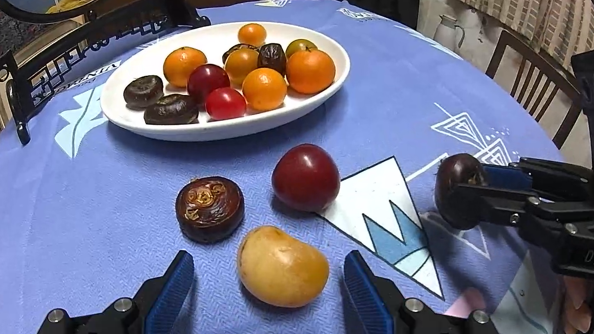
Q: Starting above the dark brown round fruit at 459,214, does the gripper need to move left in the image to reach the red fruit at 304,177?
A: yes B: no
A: A
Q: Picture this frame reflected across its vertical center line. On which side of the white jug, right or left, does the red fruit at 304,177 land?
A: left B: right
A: B
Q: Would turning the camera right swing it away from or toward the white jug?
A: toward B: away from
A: A
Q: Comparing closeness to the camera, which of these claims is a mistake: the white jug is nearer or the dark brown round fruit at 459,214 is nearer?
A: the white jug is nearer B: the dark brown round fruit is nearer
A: A
